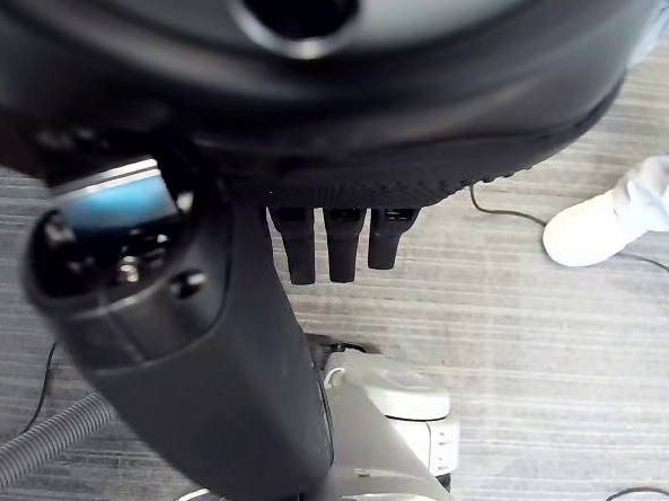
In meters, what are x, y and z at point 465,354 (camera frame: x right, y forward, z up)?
(0.234, 0.610, -0.188)

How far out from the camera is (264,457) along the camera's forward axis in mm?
93

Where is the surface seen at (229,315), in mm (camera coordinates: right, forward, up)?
(-20, 63, -12)

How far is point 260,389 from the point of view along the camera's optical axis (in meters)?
0.08

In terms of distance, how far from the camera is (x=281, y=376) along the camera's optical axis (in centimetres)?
8.6

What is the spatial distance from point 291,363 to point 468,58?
8.2cm

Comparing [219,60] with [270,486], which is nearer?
[219,60]

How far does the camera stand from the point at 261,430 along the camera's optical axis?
84 mm

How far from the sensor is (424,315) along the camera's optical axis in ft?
2.04

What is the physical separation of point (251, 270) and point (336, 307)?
56.4 centimetres

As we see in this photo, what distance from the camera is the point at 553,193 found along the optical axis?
658 millimetres

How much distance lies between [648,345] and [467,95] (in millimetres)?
801

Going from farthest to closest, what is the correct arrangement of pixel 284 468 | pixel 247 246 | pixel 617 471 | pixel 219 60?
1. pixel 617 471
2. pixel 284 468
3. pixel 247 246
4. pixel 219 60

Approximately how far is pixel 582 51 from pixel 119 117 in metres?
0.07

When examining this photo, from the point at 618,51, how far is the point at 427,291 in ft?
1.96

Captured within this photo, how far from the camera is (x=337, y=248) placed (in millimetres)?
165

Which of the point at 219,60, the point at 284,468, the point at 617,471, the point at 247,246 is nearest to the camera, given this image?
the point at 219,60

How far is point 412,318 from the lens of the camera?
62.0cm

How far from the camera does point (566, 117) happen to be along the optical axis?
0.06 metres

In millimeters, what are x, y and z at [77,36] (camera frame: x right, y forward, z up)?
(-31, 41, 26)

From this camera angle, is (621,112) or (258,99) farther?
(621,112)

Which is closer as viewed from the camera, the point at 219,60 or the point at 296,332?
the point at 219,60

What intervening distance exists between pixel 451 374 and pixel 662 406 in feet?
1.23
